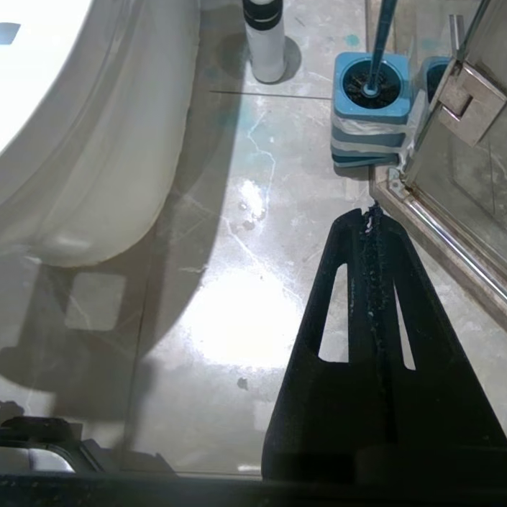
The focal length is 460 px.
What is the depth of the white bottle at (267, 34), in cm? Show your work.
Physical span ≈ 5.4 cm
Endpoints: (247, 36), (284, 34)
Span in the image = √((284 - 247)² + (36 - 34)²) = 37 px
Depth = focal length × physical span / span in the image = 460 × 5.4 / 37 = 67.1 cm
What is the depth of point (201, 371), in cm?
63.1
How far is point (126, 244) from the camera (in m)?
0.658
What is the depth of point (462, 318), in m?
0.647
